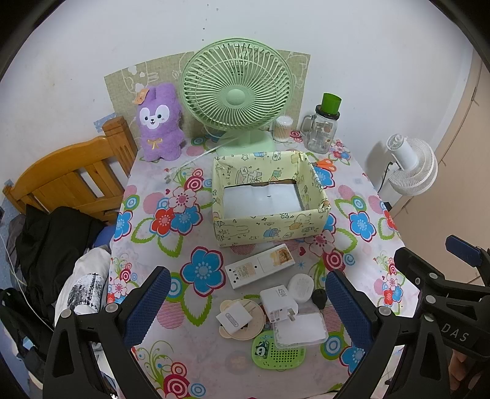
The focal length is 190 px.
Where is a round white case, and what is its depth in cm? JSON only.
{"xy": [302, 287], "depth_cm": 30.1}
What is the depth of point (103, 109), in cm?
38.6
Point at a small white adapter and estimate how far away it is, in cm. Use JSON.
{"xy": [234, 319], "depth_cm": 25.8}
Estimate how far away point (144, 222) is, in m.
0.387
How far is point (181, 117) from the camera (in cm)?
50.1
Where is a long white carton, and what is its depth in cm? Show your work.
Location: (259, 266)
Edges: (229, 278), (290, 253)
Size in pixels = sqrt((290 - 229)^2 + (278 - 253)^2) = 66 px
Physical size ≈ 12.0 cm
Depth = focal length * physical size / size in pixels = 190 * 12.0 / 66 = 34.5 cm
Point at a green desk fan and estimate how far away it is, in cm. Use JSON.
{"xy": [236, 95], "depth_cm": 28.7}
